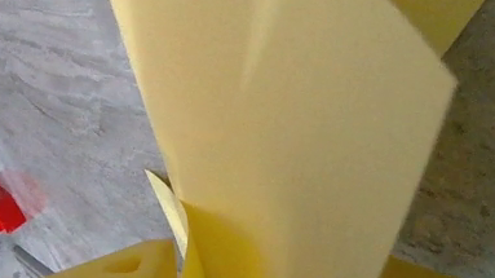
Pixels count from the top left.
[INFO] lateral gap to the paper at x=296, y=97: right by 8 millimetres
